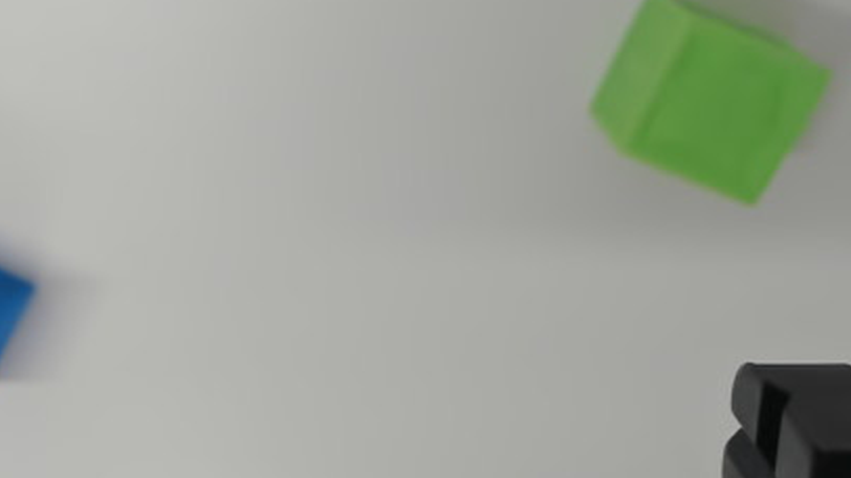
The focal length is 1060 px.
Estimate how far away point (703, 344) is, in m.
0.456
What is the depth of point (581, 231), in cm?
44.4
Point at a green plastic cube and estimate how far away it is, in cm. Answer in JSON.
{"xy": [707, 97], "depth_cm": 37.4}
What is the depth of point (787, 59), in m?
0.371
